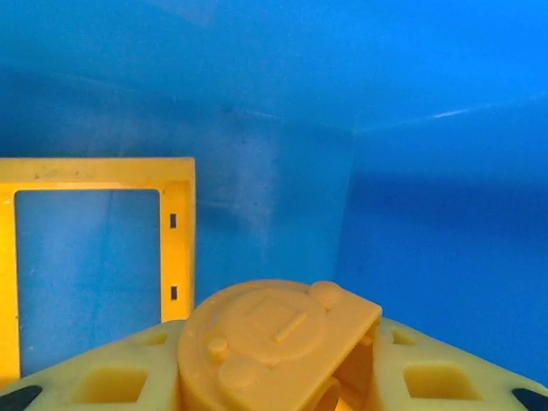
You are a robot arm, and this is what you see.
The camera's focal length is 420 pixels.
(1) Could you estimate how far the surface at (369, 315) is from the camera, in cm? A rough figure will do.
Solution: 7 centimeters
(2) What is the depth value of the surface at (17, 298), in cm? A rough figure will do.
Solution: 13 centimeters
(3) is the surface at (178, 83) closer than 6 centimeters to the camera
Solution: no
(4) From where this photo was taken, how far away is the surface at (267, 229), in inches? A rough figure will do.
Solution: 6 inches
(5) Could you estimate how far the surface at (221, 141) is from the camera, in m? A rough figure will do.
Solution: 0.14 meters
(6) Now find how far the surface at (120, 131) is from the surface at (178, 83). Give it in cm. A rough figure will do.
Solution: 3 centimeters
